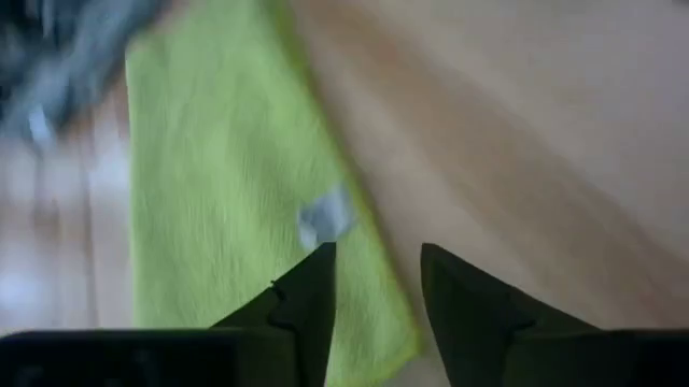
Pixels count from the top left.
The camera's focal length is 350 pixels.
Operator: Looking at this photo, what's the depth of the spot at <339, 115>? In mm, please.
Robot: 181
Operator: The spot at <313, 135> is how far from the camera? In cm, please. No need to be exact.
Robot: 19
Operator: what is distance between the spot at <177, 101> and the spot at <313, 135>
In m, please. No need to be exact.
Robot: 0.14
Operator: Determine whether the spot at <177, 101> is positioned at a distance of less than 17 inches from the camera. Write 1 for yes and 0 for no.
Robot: 1
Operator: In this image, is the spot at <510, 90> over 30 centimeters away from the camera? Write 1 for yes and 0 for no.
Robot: 0
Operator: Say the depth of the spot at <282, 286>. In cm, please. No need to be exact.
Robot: 8
